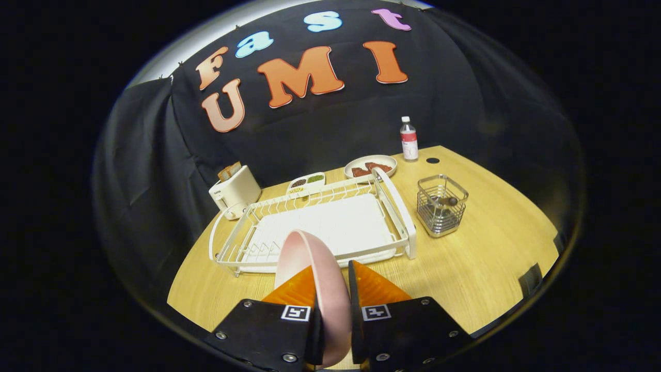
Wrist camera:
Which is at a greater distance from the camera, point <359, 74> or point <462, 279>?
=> point <359, 74>
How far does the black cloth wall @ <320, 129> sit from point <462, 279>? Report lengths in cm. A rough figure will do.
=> 75
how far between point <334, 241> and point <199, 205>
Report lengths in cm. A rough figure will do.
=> 88
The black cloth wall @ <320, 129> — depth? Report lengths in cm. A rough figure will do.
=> 69
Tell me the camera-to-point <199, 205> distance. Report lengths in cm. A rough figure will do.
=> 74
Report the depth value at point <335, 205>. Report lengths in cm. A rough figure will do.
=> 45
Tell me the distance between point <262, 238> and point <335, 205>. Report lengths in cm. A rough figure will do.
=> 22
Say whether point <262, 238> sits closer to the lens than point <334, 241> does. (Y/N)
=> N
